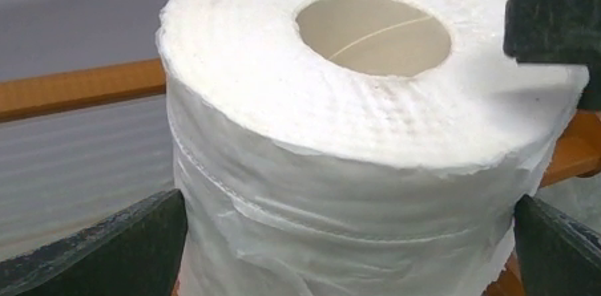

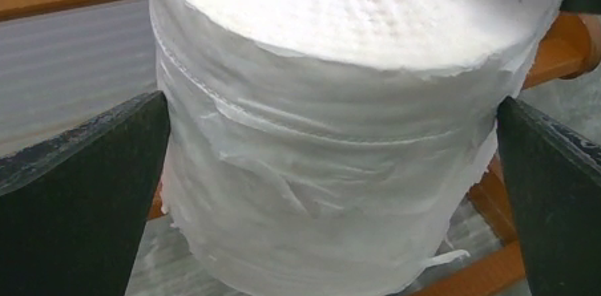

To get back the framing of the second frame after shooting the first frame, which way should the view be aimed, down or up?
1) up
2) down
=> 2
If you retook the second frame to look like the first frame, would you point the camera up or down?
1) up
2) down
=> 1
